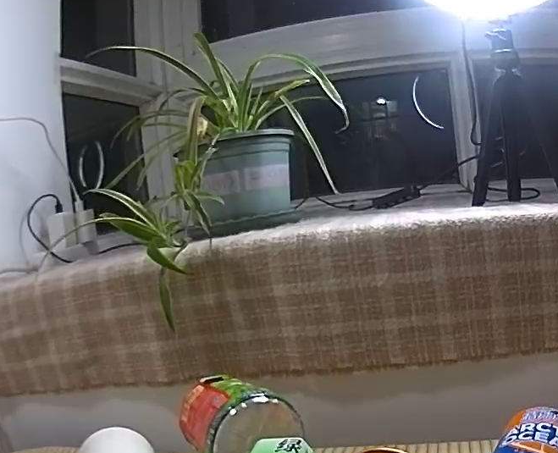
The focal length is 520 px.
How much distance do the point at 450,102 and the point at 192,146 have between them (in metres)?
0.841

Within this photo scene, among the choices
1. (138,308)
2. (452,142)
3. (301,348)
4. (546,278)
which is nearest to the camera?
(546,278)

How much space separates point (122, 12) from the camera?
4.029ft

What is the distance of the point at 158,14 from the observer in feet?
4.150

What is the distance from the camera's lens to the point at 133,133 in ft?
4.053

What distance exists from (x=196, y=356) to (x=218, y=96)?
313 mm

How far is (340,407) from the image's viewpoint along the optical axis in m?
0.469

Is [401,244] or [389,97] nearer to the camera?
[401,244]

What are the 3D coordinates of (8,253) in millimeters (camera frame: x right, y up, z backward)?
(-409, -14, -714)

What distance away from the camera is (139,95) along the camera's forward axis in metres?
1.197

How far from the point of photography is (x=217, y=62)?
0.625 metres

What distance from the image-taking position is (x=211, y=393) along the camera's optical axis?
41.3cm

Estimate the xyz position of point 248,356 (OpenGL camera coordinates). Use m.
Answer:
(-0.031, -0.123, -0.490)

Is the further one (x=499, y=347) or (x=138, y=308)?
(x=138, y=308)

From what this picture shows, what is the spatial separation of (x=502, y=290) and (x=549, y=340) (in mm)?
65

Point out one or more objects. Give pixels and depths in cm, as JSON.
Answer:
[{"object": "red-labelled bottle", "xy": [234, 419], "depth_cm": 36.7}, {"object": "plaid-covered sill", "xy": [369, 302], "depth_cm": 45.0}, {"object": "plant", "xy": [227, 149], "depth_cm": 60.1}]

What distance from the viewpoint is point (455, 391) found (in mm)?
438

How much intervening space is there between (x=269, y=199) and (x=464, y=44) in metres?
0.736
